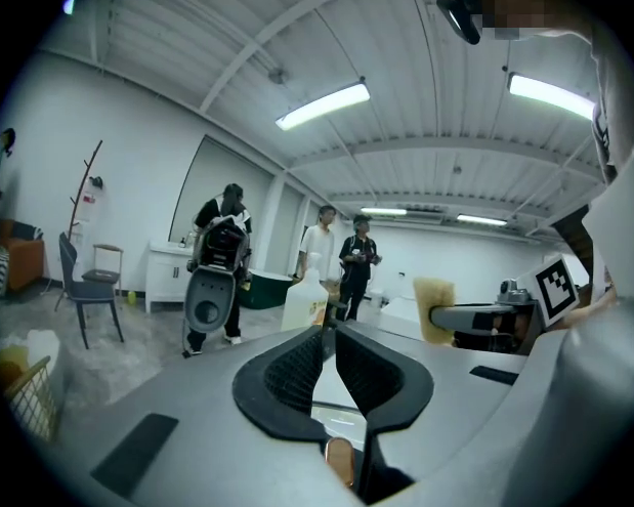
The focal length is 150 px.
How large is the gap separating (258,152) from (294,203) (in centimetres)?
150.3

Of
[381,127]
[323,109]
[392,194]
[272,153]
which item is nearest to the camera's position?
[323,109]

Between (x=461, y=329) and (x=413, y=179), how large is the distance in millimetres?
3525

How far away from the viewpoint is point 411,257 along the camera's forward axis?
13.080 feet

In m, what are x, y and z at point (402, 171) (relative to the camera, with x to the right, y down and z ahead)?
(1.637, -1.599, 2.546)

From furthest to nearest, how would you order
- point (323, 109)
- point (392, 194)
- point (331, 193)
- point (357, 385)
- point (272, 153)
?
point (331, 193) → point (392, 194) → point (272, 153) → point (323, 109) → point (357, 385)

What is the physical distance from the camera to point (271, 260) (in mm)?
3517

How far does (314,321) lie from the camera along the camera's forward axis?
354 mm

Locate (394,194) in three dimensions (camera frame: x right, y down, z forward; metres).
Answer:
(1.933, -1.490, 3.453)

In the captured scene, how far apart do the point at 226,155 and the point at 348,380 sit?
3346 millimetres

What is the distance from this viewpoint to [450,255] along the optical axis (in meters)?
3.406

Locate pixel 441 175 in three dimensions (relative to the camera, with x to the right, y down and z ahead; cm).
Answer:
(234.0, -147.4, 221.9)

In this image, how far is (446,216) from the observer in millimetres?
3451

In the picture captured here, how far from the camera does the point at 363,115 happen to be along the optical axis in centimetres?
155.3

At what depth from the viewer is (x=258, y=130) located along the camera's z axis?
2.191 metres

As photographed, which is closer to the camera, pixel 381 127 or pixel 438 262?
pixel 381 127

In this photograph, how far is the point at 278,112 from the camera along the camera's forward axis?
1753 mm

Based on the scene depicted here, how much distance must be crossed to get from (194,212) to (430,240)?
5.472m

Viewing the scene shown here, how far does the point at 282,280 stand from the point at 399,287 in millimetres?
3250

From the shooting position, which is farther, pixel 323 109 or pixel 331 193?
pixel 331 193

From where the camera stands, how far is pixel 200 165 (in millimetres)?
2014

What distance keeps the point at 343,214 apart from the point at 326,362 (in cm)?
482.1

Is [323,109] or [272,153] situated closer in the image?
[323,109]
